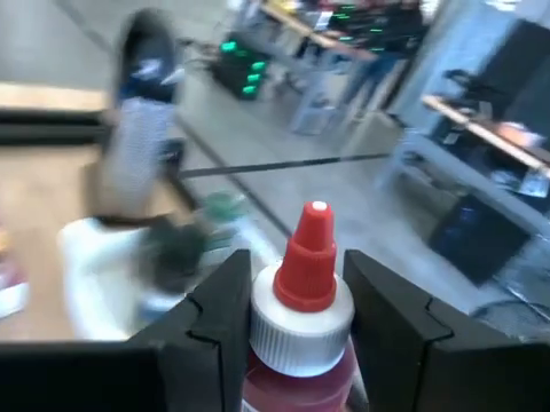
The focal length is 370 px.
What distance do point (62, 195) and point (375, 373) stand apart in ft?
1.614

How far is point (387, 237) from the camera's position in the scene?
2578 mm

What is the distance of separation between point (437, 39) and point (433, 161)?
171.8 cm

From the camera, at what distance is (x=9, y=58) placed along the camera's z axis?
2.420 metres

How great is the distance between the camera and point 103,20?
3842 mm

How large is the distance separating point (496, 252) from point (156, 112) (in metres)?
2.629

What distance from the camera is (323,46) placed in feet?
10.273

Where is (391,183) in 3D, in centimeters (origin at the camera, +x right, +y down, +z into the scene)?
(105.6, -20.4, 341.4)

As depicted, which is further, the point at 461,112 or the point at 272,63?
the point at 272,63

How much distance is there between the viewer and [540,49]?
2934mm

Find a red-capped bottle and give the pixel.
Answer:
(300,309)

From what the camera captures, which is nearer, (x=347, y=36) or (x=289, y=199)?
(x=289, y=199)

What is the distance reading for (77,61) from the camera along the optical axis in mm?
2813

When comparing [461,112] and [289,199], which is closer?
[289,199]

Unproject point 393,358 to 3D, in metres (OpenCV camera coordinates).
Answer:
(0.023, 0.029, 0.072)

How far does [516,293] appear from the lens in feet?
8.494

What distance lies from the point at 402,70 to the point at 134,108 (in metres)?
4.601

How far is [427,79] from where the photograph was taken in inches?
165.42
